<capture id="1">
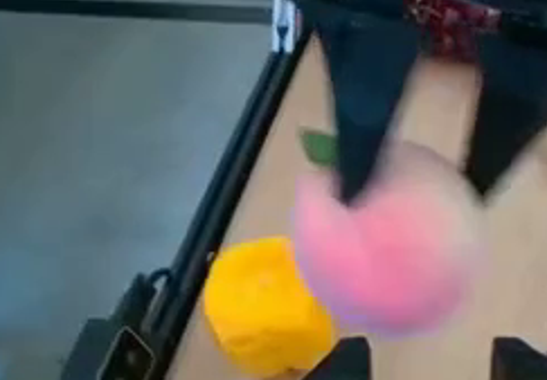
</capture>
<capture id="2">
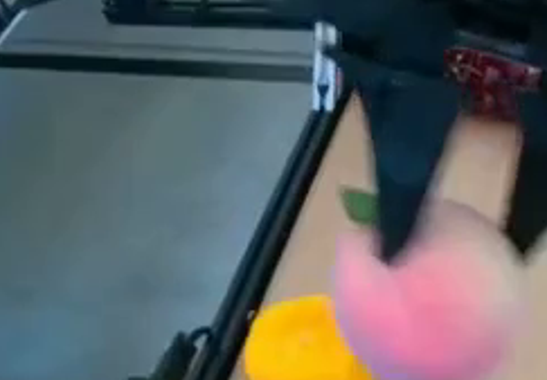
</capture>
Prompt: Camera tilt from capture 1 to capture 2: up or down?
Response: Up.

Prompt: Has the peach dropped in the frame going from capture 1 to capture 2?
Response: Yes.

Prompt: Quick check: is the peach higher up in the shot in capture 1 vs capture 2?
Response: Yes.

